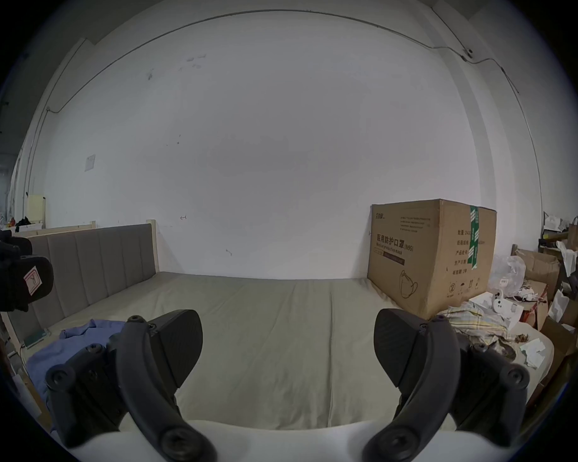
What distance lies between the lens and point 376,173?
1.08 m

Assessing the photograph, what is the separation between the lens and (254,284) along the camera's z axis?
3.285 ft

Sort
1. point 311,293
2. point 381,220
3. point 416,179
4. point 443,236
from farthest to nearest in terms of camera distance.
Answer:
point 416,179
point 381,220
point 311,293
point 443,236

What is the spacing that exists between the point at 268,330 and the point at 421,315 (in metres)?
0.61

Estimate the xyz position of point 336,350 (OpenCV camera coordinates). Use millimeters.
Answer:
(147, 364, 458)

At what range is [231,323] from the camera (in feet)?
1.93

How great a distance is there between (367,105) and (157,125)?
1607 mm

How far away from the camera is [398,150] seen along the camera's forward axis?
3.461ft

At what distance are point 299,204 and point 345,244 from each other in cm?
39.1

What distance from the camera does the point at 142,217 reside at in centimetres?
105.5

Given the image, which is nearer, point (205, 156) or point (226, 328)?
point (226, 328)

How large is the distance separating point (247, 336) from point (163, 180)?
116.2 centimetres

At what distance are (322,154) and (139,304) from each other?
131.5cm

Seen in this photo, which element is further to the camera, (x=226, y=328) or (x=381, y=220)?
(x=381, y=220)

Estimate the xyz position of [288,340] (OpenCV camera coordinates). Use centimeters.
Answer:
(-0.2, 35.6, 51.2)

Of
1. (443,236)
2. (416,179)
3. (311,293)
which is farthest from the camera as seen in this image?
(416,179)

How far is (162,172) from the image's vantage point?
1.04 metres

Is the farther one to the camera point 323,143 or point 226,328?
point 323,143

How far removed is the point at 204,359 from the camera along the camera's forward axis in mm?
382

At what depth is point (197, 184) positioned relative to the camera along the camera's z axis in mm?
1059

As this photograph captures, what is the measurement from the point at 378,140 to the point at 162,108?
1683 millimetres

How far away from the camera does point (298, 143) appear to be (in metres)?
1.05

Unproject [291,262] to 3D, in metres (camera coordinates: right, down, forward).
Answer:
(0.016, 0.199, 1.118)
